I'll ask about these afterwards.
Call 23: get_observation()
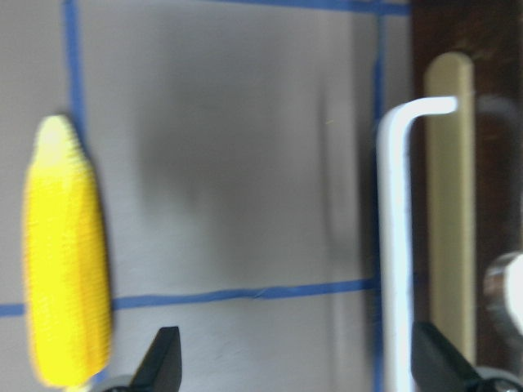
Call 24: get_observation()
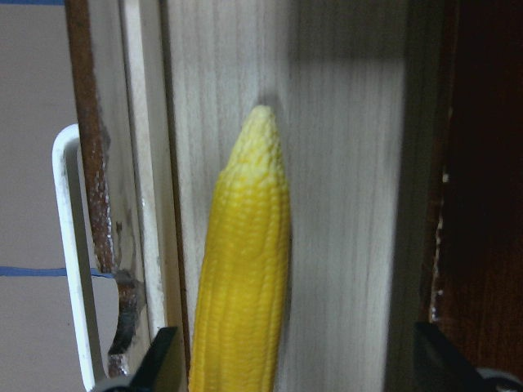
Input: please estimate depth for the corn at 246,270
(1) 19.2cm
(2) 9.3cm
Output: 1
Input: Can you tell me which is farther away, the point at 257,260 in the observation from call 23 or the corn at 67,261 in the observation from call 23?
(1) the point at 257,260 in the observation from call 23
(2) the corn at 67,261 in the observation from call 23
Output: 1
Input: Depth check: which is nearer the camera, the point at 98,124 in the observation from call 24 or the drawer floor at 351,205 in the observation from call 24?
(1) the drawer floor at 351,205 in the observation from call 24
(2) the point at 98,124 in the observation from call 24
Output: 2
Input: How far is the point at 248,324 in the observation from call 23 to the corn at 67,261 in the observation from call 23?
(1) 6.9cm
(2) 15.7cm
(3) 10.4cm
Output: 2
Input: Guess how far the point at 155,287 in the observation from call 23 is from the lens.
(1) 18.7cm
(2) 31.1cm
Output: 2
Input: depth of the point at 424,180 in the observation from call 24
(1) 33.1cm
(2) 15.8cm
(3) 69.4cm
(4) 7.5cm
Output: 2
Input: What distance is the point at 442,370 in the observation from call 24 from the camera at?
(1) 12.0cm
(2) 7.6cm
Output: 1
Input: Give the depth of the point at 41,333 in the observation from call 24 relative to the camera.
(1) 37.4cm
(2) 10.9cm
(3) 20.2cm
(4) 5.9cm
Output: 1
